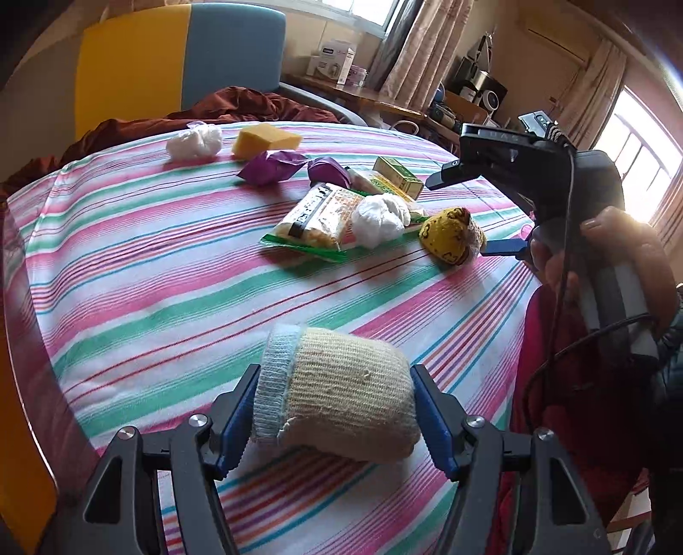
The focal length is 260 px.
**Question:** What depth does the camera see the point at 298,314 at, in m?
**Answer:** It's roughly 0.161 metres from the lens.

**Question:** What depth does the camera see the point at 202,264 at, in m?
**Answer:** It's roughly 0.163 metres from the lens.

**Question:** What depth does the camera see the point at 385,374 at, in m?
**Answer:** It's roughly 0.103 metres from the lens.

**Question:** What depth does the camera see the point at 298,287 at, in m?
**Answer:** It's roughly 0.175 metres from the lens.

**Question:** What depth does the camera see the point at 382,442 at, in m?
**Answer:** It's roughly 0.093 metres from the lens.

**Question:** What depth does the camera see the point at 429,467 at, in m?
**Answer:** It's roughly 0.119 metres from the lens.

